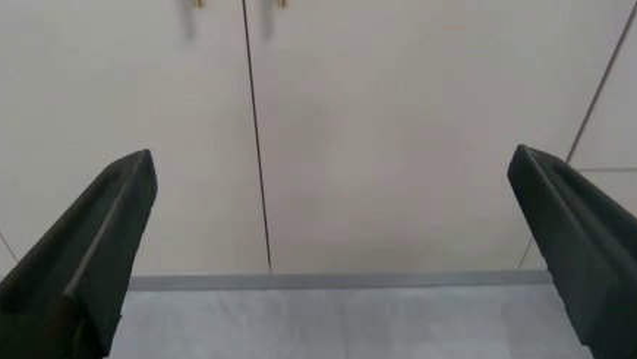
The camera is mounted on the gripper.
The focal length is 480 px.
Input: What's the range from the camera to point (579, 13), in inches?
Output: Roughly 16.6 in from the viewpoint.
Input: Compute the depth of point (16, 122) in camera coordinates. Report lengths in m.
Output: About 0.476 m.
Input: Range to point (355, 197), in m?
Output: It's 0.549 m away.
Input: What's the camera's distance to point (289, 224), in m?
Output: Roughly 0.593 m from the viewpoint.
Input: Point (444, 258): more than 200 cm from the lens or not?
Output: No
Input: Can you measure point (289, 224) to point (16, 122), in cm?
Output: That's roughly 31.9 cm.
